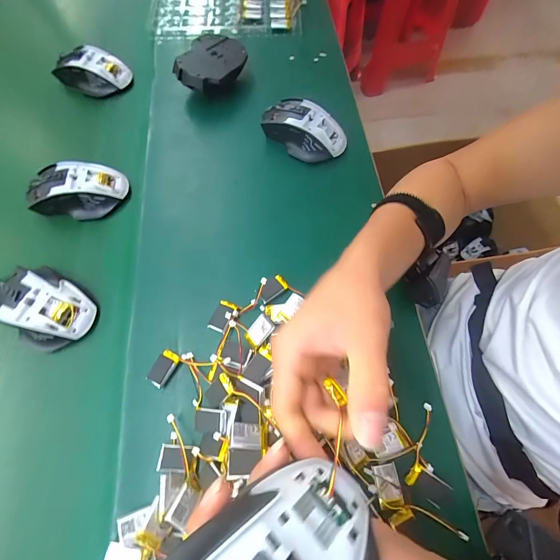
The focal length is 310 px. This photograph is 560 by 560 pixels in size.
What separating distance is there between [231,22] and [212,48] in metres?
0.154

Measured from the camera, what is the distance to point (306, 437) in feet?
0.628

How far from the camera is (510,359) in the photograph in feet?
1.027

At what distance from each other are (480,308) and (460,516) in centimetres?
22.6

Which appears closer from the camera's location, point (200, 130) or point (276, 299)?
point (276, 299)

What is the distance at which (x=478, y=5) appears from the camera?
1.554m

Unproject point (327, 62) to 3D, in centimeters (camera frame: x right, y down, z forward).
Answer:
(7.7, -35.0, 50.5)

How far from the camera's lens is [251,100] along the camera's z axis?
46.8cm

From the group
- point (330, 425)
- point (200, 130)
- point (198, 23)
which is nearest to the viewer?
point (330, 425)

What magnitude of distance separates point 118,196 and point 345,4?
1304 millimetres

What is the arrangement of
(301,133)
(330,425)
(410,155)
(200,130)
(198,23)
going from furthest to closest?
(410,155) → (198,23) → (200,130) → (301,133) → (330,425)

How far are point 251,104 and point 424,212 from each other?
31.2cm

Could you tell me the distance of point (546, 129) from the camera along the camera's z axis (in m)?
0.273

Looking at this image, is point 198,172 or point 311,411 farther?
point 198,172

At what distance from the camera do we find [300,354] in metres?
0.193

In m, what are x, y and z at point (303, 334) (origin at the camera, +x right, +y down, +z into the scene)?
(0.014, 0.034, 0.197)

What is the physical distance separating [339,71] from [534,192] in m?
0.366

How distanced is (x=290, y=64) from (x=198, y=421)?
20.69 inches

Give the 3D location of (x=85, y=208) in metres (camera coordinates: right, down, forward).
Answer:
(-0.234, -0.086, 0.379)

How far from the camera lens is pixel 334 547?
0.135 metres

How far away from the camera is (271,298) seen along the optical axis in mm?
329

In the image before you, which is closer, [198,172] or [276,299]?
[276,299]

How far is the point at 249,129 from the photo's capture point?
444 mm
